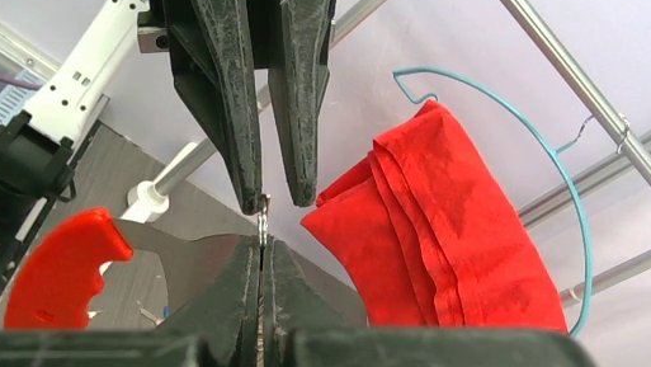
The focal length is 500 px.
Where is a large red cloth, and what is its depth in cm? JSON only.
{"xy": [429, 238], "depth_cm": 65.7}
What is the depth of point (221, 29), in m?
0.140
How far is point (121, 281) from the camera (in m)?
0.650
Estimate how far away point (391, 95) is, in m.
0.810
